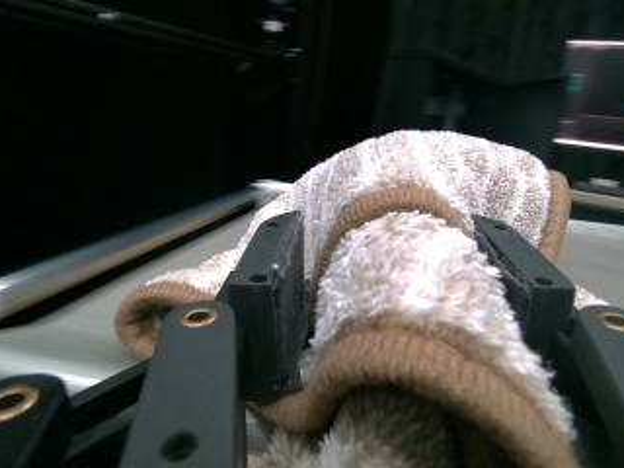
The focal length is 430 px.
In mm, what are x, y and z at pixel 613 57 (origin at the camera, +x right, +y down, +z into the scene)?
(970, -570, 1281)

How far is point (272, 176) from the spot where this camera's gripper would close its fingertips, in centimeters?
152.2

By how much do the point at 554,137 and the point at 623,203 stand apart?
0.383 m

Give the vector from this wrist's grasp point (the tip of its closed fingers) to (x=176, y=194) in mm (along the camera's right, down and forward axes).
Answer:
(-433, -130, 1235)

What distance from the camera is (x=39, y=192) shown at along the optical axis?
0.983 m

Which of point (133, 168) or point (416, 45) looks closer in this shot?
point (133, 168)

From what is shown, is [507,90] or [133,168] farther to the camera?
[507,90]

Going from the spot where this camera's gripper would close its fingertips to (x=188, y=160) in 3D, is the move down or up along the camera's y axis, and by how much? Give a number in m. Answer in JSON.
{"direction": "up", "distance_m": 0.235}

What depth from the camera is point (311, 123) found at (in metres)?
1.529

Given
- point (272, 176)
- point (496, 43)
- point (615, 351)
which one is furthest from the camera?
point (496, 43)

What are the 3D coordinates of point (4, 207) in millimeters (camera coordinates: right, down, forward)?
(-633, -55, 926)

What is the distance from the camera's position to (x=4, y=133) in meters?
0.893

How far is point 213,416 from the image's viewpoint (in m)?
0.054

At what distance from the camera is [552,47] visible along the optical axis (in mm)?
1769

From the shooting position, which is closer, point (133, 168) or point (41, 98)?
point (41, 98)

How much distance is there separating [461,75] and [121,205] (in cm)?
140.2

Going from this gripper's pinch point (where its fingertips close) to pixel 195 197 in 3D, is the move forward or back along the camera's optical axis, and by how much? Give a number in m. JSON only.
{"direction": "forward", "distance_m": 1.307}

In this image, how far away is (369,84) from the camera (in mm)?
1426

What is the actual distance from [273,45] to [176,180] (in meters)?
0.572

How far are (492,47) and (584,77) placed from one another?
0.681 metres

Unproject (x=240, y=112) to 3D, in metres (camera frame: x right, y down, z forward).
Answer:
(-0.238, -0.413, 1.459)

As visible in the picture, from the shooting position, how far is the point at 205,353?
0.065 meters

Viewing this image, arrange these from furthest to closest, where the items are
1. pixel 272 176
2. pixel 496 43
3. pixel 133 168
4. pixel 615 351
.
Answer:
pixel 496 43 > pixel 272 176 > pixel 133 168 > pixel 615 351

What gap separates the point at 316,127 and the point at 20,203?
0.933 metres

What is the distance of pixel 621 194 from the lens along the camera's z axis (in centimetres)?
121.3

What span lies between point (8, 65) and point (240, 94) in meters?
0.689

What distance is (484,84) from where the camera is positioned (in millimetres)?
1859
